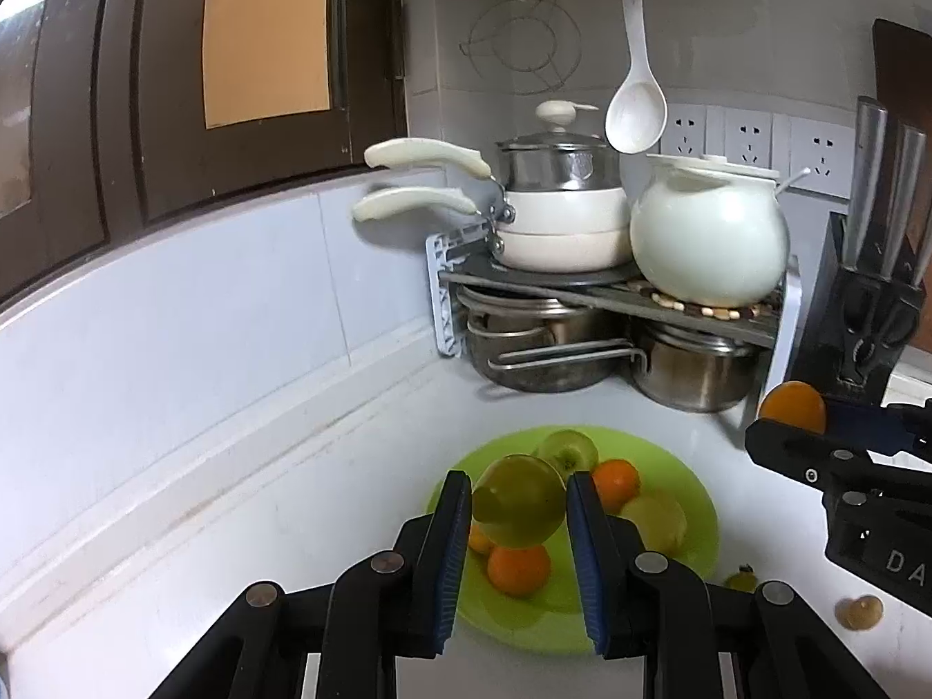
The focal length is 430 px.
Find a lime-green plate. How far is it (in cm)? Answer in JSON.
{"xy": [548, 621], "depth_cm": 22.8}
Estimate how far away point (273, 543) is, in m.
0.29
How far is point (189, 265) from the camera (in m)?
0.28
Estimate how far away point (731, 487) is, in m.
0.33
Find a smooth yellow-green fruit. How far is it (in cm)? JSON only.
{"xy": [517, 493], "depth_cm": 11.8}
